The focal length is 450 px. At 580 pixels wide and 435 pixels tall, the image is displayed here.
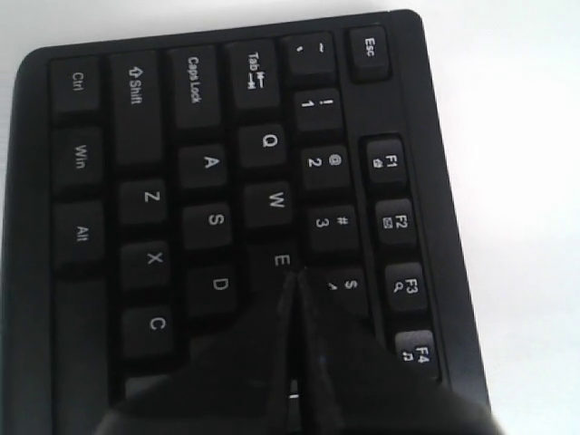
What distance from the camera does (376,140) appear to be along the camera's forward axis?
5.49 inches

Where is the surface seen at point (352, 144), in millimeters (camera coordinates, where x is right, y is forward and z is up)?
(20, 141, 17)

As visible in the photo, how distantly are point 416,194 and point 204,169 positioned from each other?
66 mm

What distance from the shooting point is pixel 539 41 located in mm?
158

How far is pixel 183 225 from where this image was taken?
0.14m

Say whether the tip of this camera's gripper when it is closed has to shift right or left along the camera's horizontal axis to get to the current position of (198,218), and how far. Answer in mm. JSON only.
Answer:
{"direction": "left", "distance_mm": 29}

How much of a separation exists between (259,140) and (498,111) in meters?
0.08

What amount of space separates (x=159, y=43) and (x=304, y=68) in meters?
0.05

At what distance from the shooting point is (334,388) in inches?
2.41

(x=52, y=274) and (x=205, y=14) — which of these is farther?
(x=205, y=14)

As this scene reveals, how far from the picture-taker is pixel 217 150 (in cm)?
13.9

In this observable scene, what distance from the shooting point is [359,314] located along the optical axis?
129 millimetres

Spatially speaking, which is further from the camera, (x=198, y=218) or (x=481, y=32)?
(x=481, y=32)

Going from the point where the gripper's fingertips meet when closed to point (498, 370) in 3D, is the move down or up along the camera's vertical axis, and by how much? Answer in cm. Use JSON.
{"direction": "down", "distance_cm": 2.0}

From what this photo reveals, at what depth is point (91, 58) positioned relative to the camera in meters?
0.14

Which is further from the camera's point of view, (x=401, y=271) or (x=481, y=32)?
(x=481, y=32)

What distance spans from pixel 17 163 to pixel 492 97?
15.9cm

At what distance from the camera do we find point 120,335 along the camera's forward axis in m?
0.13

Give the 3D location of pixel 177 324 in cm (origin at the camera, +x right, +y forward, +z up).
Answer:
(-3.2, 13.0, -3.7)

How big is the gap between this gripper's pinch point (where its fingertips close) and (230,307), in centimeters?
2.1

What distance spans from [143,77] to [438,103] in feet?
0.32

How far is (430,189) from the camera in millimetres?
139

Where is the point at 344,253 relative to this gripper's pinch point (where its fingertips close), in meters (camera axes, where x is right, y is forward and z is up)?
(0.015, 0.013, 0.017)

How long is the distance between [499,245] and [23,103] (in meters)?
0.16

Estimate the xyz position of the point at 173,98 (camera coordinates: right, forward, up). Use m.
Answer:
(-0.037, 0.142, 0.032)
